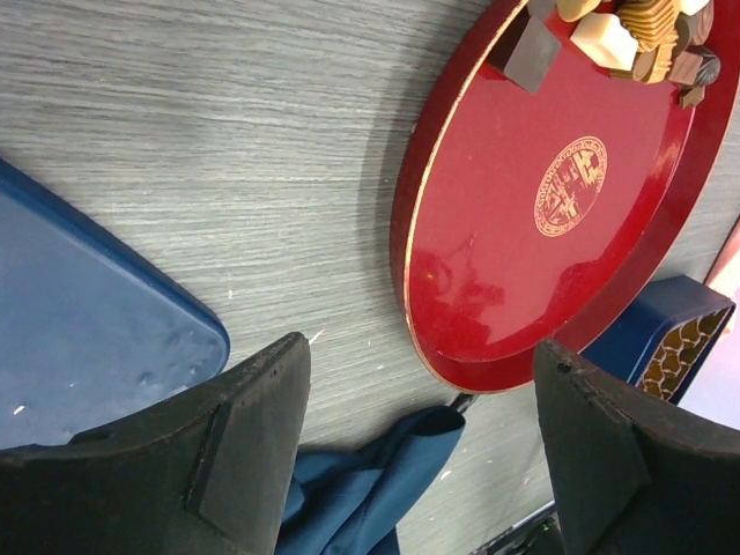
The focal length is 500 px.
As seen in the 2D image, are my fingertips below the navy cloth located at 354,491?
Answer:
No.
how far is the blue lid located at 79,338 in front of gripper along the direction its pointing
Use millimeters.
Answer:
The blue lid located at 79,338: 16 millimeters.
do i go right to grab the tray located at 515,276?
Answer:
yes
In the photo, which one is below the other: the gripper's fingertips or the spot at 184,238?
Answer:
In the photo, the gripper's fingertips are below the spot at 184,238.
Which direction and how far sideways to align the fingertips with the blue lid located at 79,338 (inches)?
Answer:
Probably 4.8 inches left.
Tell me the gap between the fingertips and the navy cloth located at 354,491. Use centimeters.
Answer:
Looks like 19.8 centimeters.
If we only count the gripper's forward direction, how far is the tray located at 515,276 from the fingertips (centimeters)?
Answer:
14.0 centimeters in the pointing direction.
